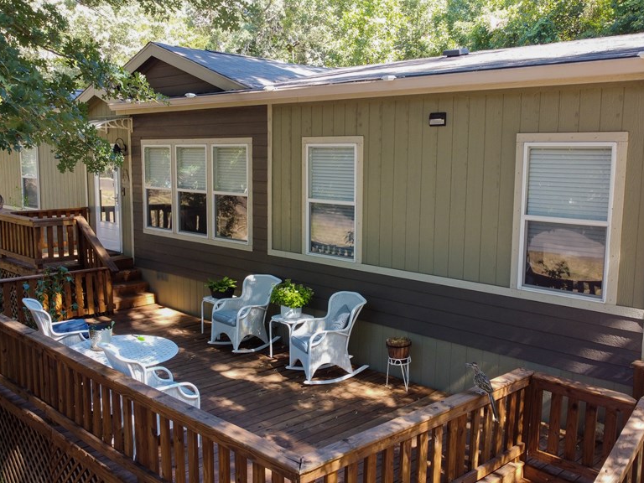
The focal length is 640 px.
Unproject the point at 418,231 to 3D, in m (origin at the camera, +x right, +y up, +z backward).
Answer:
(0.93, 0.09, -6.08)

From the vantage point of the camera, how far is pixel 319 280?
282 inches

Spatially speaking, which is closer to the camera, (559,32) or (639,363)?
(639,363)

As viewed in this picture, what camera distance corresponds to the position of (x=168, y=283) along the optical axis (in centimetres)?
940

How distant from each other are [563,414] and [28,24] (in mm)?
5305

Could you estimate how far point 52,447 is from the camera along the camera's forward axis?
195 inches

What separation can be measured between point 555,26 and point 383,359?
14.8 m

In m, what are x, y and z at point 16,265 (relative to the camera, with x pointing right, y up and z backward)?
(-4.54, -0.36, -9.55)

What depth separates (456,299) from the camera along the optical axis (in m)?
5.84

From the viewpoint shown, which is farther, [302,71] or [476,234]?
[302,71]

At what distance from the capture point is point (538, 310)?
5245 mm

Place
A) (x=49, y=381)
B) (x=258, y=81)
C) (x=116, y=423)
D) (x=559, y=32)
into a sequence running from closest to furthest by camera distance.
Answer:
(x=116, y=423), (x=49, y=381), (x=258, y=81), (x=559, y=32)

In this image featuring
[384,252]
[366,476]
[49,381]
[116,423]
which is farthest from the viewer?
[384,252]

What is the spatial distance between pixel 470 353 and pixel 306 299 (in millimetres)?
1969

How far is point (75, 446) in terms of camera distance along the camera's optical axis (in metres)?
4.55

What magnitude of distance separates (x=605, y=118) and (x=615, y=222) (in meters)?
0.79

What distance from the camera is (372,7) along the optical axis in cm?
2154

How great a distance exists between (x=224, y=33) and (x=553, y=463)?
1007 inches

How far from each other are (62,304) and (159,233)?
66.7 inches

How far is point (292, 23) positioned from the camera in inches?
1018

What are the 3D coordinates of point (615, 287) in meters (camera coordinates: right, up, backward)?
(2.23, -0.35, -4.78)

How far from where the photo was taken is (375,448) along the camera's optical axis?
3230 millimetres

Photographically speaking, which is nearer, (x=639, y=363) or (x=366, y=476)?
(x=366, y=476)
